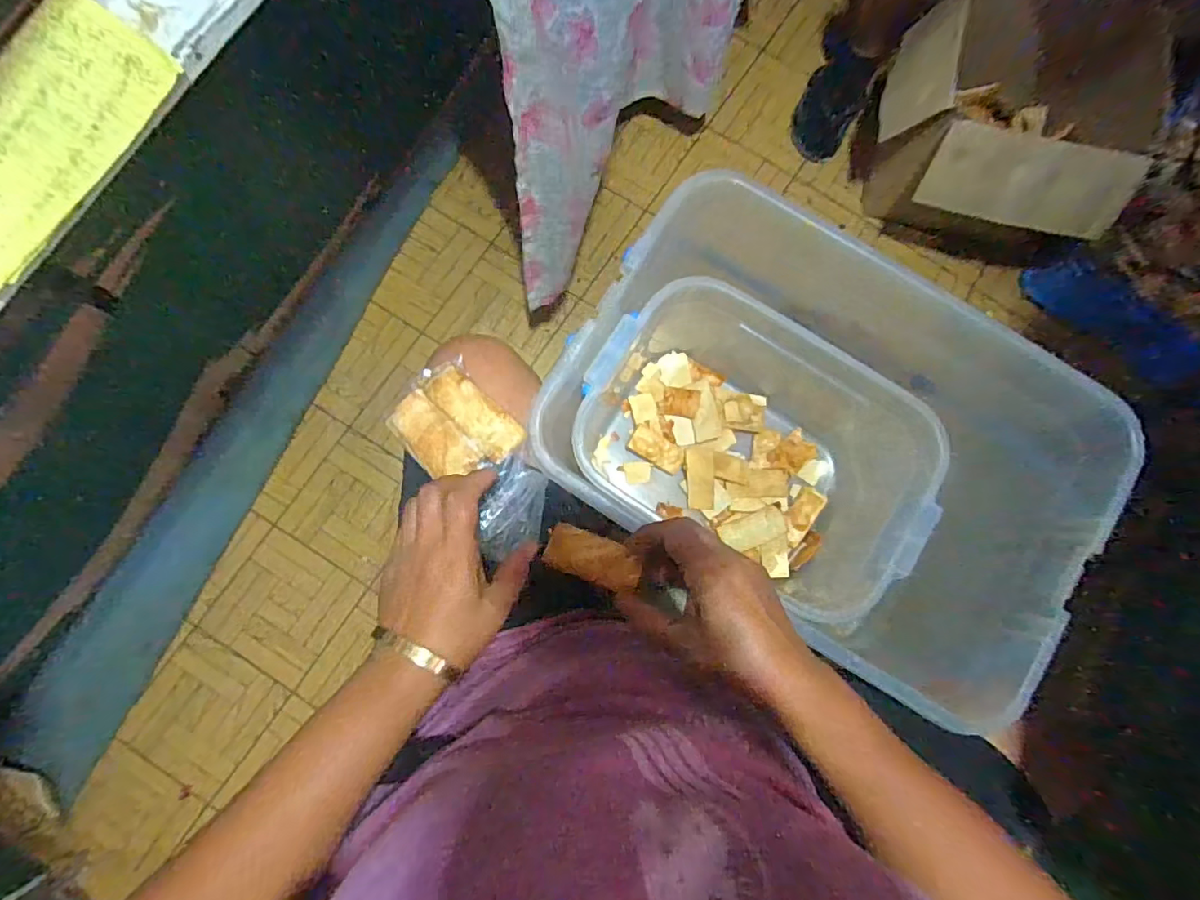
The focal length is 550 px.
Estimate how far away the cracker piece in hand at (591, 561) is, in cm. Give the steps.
Edge pixels: (547, 541), (641, 577)
Actual span ≈ 7.0 cm
Apparent span = √((641 − 547)² + (577 − 541)²) = 101 px
Depth = focal length × actual span / apparent span = 550 × 7.0 / 101 = 38.1 cm
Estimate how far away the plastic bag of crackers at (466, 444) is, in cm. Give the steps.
Edge pixels: (420, 376), (537, 542)
Actual span ≈ 16.2 cm
Apparent span = √((537 − 420)² + (542 − 376)²) = 203 px
Depth = focal length × actual span / apparent span = 550 × 16.2 / 203 = 43.9 cm
